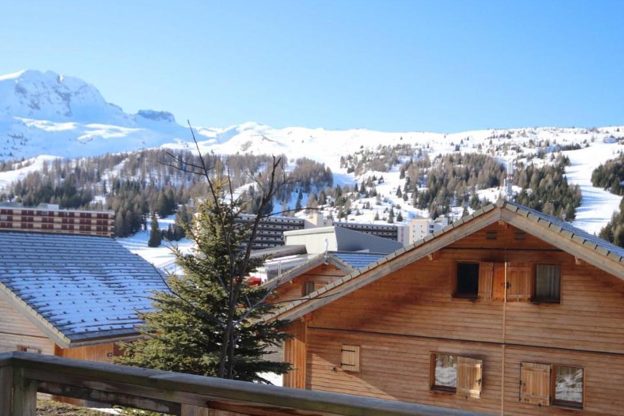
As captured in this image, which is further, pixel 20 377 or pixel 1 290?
pixel 1 290

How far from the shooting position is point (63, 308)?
18462 millimetres

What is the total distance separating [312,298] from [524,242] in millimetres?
5336

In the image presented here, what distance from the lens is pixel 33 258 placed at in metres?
20.8

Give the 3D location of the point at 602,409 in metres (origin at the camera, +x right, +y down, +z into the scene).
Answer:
(6.25, 4.34, 14.32)

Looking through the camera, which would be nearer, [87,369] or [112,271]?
[87,369]

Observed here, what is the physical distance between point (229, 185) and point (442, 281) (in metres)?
7.03

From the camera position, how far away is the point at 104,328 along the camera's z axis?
712 inches

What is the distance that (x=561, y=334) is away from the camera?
591 inches

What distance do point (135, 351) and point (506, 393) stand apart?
8492 mm

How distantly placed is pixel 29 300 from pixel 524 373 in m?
13.2

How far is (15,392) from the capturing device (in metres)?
3.40

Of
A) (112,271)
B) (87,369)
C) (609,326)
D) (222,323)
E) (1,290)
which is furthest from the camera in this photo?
(112,271)

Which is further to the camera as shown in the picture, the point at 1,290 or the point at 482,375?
the point at 1,290

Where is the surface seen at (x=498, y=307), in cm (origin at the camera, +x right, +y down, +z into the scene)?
(438, 234, 1569)

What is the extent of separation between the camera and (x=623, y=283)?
14381 mm

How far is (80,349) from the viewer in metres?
17.7

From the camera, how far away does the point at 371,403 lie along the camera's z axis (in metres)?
2.63

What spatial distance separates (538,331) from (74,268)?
46.7ft

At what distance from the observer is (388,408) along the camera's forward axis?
257 cm

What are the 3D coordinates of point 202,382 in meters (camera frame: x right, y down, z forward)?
(-0.49, 0.78, 2.94)

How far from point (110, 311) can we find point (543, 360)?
39.1 ft

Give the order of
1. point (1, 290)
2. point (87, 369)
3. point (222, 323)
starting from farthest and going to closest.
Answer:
point (1, 290)
point (222, 323)
point (87, 369)
